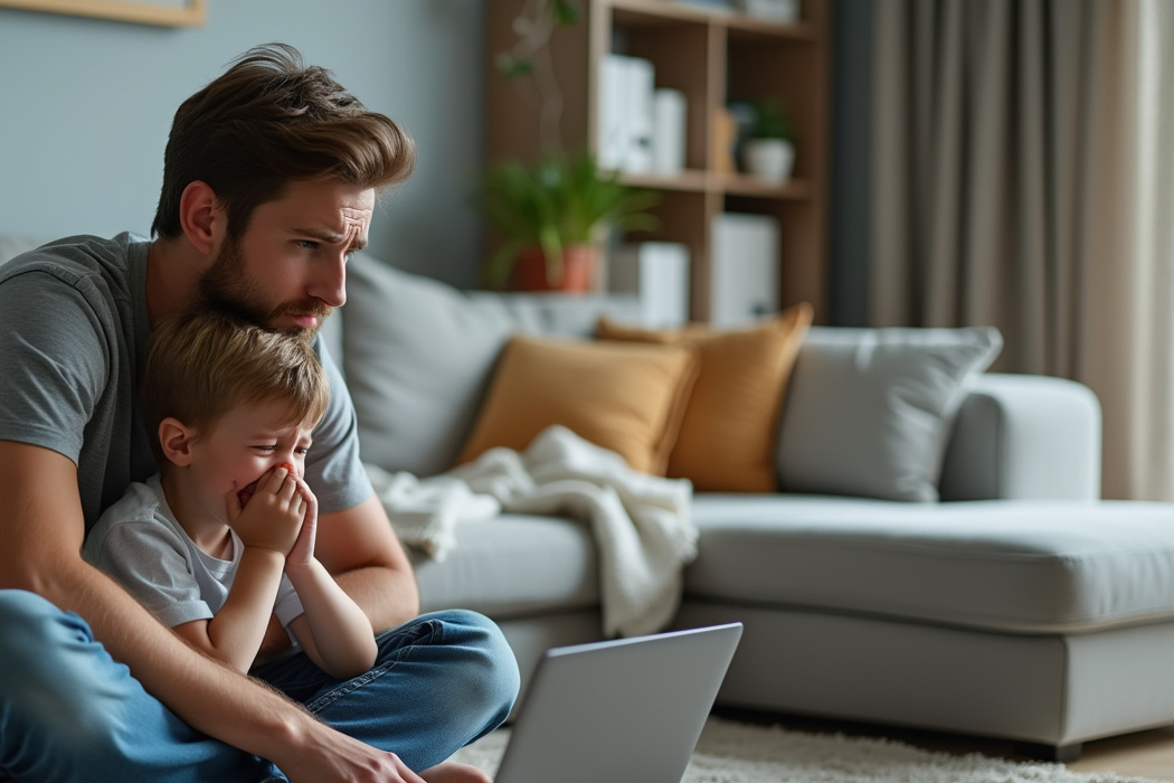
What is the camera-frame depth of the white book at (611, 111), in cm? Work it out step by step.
Edges: (614, 54), (611, 169)
True span parallel to the image plane ≈ 28.3 cm
Span in the image = √((614 − 611)² + (169 − 54)²) = 115 px
Focal length ≈ 1730 px
Distance = focal length × true span ÷ span in the image = 1730 × 28.3 ÷ 115 = 425.7 cm
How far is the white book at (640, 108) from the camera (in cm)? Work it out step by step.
Edges: (640, 58), (639, 172)
True span parallel to the image plane ≈ 28.5 cm
Span in the image = √((640 − 639)² + (172 − 58)²) = 114 px
Distance = focal length × true span ÷ span in the image = 1730 × 28.5 ÷ 114 = 432.5 cm
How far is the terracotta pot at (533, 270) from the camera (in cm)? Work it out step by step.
Edges: (510, 273), (604, 273)
True span parallel to the image plane ≈ 22.0 cm
Span in the image = 604 − 510 = 94 px
Distance = focal length × true span ÷ span in the image = 1730 × 22.0 ÷ 94 = 404.9 cm
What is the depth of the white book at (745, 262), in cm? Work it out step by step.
Edges: (744, 213), (743, 325)
True span parallel to the image plane ≈ 30.1 cm
Span in the image = √((744 − 743)² + (325 − 213)²) = 112 px
Distance = focal length × true span ÷ span in the image = 1730 × 30.1 ÷ 112 = 464.9 cm
